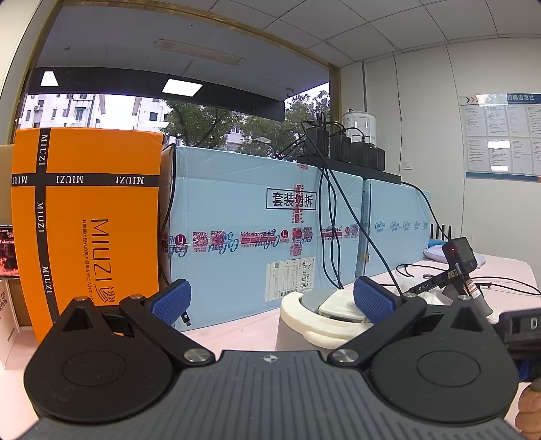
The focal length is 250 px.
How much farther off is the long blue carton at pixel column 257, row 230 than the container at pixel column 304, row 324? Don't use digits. Thirty-one centimetres.
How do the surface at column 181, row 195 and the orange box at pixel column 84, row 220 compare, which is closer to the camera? The orange box at pixel column 84, row 220.
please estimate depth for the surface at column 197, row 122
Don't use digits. Three hundred fifty-seven centimetres.
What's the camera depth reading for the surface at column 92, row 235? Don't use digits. Twenty-five centimetres.
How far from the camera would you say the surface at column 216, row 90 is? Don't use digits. Three hundred fifty-five centimetres.
